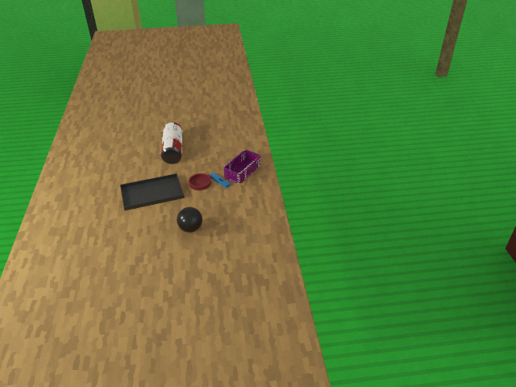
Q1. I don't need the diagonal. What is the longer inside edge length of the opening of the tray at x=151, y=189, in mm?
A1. 138

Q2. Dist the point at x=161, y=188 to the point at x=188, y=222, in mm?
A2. 195

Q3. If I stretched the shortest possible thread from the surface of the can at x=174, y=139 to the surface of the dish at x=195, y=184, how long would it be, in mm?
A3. 75

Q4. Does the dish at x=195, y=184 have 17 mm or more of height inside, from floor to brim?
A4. no

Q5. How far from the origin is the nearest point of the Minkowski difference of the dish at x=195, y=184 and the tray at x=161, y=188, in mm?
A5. 21

